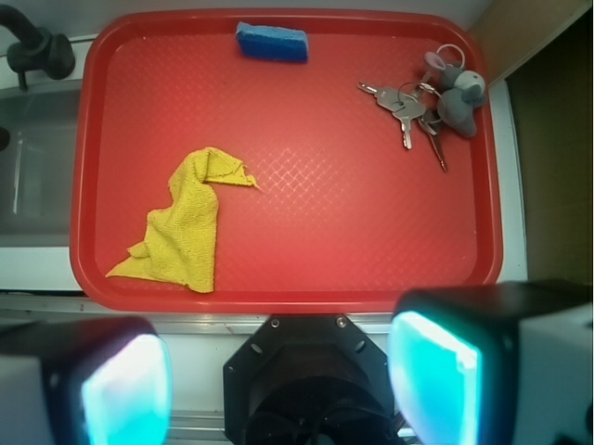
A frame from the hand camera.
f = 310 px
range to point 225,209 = 28.5 centimetres
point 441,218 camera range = 28.8 centimetres
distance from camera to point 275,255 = 28.1 centimetres
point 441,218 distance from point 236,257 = 19.8 centimetres
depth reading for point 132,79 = 29.6 centimetres
